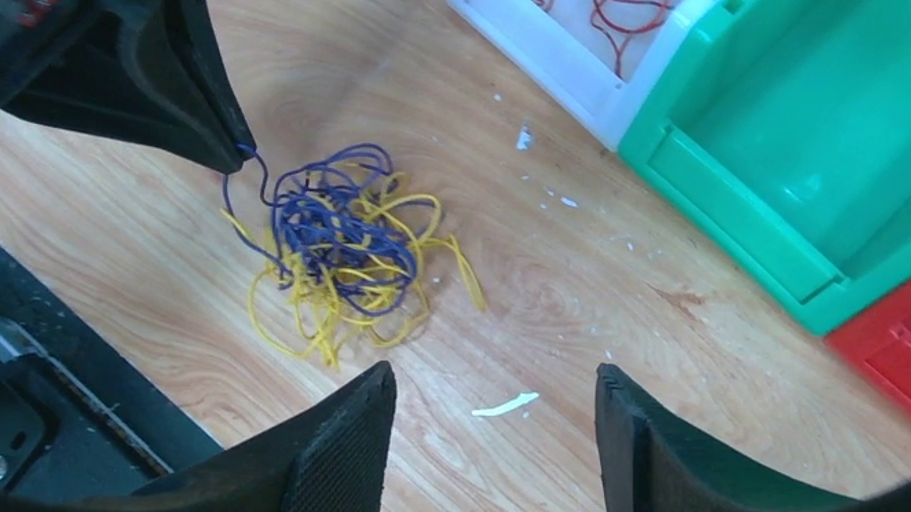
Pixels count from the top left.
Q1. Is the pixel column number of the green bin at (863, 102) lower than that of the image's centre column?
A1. no

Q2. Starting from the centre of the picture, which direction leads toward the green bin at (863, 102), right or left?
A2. right

